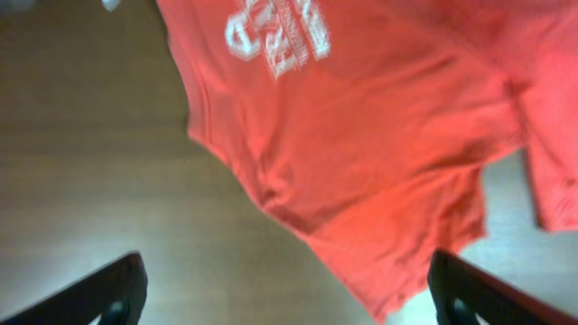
How far sideways must you move the gripper to be aligned with the red fabric near [356, 134]? Give it in mm.

73mm right

In the approach direction, what's the distance between the fingertips and the red fabric near [356, 134]? Give it in mm.

232mm

